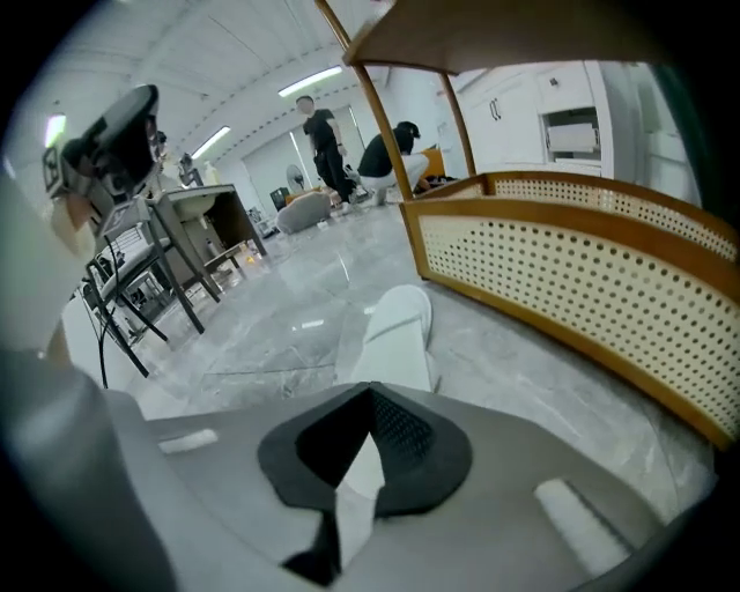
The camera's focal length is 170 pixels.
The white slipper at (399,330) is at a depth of 28.1 cm.
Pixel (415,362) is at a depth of 22.4 cm.
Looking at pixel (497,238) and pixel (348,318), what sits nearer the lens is pixel (497,238).
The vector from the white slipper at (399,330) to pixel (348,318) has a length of 12.3 cm.
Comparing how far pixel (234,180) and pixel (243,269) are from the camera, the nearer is pixel (243,269).
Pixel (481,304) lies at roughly 27.2 cm from the camera.
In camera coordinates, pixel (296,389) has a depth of 24.8 cm.
